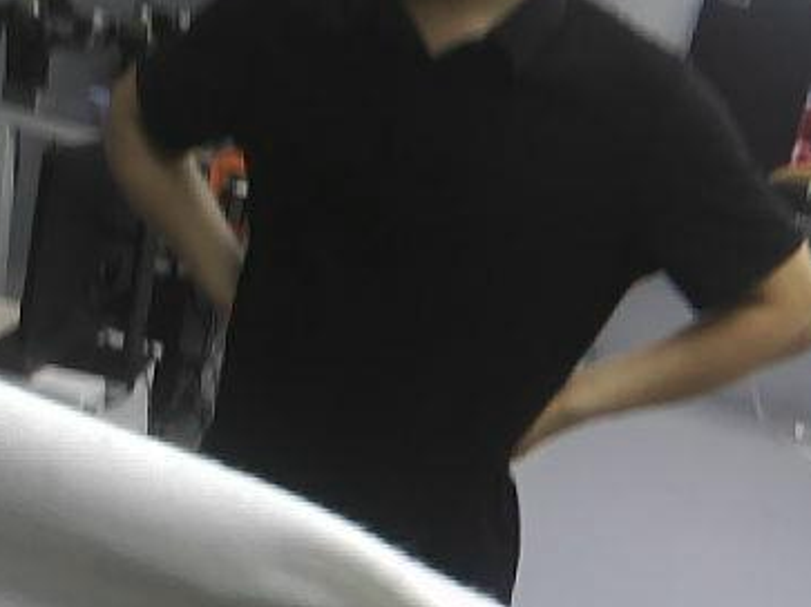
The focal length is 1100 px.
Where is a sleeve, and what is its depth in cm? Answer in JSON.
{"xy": [718, 228], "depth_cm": 87.9}
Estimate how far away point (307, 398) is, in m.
0.960
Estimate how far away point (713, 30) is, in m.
3.301
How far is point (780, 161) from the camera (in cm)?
340.5
